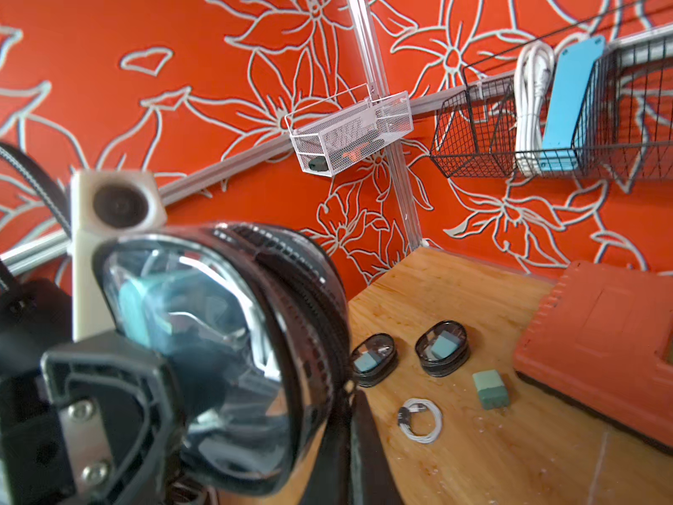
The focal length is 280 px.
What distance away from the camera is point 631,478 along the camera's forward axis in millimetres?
312

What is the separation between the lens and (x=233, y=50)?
574 millimetres

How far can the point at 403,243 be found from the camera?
935mm

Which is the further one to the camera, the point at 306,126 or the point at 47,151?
the point at 306,126

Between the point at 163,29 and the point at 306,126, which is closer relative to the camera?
the point at 163,29

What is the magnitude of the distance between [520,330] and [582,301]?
111 mm

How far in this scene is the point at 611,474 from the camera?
1.050 feet

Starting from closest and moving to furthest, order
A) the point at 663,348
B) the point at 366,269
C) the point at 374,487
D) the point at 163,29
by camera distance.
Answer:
the point at 374,487
the point at 663,348
the point at 163,29
the point at 366,269

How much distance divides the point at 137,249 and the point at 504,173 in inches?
19.47

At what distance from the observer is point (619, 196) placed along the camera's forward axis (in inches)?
17.57

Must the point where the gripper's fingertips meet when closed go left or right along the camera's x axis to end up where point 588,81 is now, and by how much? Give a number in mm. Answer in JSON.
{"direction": "right", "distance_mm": 299}

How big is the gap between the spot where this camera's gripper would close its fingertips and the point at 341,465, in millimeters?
30

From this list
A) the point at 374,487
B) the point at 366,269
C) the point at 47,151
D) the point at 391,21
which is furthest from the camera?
the point at 366,269

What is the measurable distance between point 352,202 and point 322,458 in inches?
29.84

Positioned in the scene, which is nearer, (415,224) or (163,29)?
(163,29)

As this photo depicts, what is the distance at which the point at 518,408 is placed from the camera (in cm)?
41.5

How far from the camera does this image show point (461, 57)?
543 millimetres

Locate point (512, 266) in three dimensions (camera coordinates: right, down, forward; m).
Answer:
(0.442, 0.031, 0.681)

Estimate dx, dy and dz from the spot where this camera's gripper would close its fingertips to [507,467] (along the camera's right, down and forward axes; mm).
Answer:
(221, 214, 268)

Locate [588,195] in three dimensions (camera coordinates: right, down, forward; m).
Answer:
(0.456, -0.095, 0.482)

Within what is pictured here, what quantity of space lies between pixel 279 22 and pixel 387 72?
0.915ft

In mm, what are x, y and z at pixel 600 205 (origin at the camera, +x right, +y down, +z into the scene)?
(471, -78, 474)

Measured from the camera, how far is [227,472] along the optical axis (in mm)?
88

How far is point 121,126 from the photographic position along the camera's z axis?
0.515 metres

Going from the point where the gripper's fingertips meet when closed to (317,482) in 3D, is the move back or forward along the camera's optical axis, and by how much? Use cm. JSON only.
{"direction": "back", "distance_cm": 3.4}

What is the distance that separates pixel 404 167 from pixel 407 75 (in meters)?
0.233
